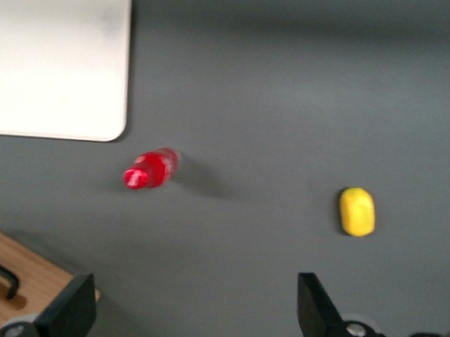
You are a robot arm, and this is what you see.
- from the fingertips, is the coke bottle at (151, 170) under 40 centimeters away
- yes
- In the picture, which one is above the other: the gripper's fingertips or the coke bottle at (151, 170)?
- the coke bottle at (151, 170)
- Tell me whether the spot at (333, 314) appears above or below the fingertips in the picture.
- below
